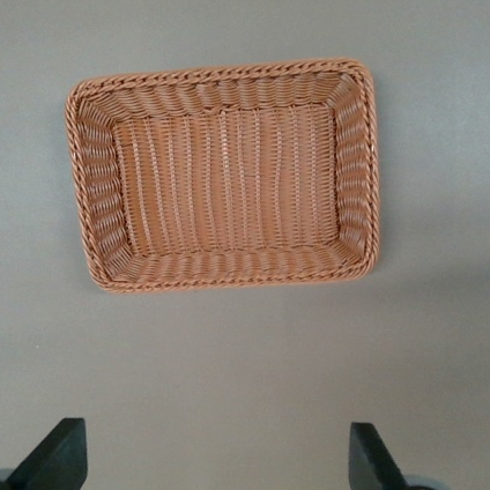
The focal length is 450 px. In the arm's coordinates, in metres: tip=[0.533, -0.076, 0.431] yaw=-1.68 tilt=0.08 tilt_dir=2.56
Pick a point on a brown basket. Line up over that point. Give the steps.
Brown basket: at (221, 267)
Where the gripper would land: (250, 279)
Offset right in the picture ≈ -0.037 m
Offset up in the picture ≈ 0.012 m
Picture right, in the arm's axes = (cos(yaw), sin(yaw)) = (cos(-1.68), sin(-1.68)) = (-0.109, -0.994)
Picture up, in the arm's axes = (-sin(yaw), cos(yaw)) = (0.994, -0.109)
Move = offset right · picture right + offset up · picture up = -0.037 · (-0.109, -0.994) + 0.012 · (0.994, -0.109) = (0.016, 0.035) m
Goal = tip + move = (0.533, -0.076) + (0.016, 0.035) = (0.549, -0.041) m
Length of the move = √(0.016² + 0.035²) = 0.038 m
Lined up already (within 0.02 m)? 0.038 ≥ 0.02, so no
